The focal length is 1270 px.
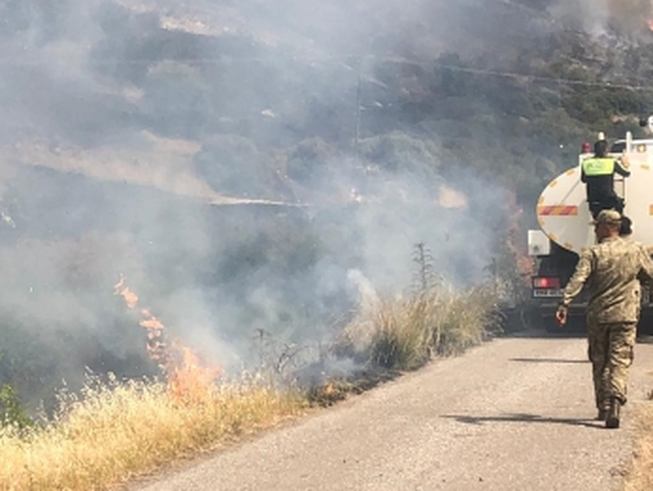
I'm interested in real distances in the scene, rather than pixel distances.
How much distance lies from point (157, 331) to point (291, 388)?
16.4 metres

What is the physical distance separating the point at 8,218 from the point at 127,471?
26135 millimetres

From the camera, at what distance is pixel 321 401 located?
11752 mm

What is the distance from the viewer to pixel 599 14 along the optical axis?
45730 millimetres

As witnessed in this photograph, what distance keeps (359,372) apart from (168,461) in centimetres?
482

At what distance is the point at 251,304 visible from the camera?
1046 inches

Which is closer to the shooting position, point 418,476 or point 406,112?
point 418,476

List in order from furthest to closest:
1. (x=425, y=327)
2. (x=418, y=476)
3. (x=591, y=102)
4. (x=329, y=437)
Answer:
1. (x=591, y=102)
2. (x=425, y=327)
3. (x=329, y=437)
4. (x=418, y=476)

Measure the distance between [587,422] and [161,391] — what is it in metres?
3.78

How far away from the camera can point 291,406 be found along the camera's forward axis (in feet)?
36.8

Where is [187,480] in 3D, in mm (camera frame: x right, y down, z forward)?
(-904, 1529, 8249)

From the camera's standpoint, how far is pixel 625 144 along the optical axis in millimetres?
19173

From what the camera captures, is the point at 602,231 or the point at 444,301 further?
the point at 444,301

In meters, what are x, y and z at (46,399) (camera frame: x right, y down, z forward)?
(-5.36, 2.94, 24.09)

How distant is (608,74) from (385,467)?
108 ft

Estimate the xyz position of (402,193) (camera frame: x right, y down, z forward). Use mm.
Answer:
(1664, -1134, 27738)

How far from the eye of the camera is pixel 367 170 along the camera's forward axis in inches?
1285

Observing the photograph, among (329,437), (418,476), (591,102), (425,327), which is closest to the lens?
(418,476)

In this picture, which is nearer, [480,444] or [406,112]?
[480,444]

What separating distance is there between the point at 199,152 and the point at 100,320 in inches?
367

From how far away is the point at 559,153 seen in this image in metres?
31.3

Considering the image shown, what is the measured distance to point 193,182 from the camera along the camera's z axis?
36.3 m

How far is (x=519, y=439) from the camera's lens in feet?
29.6
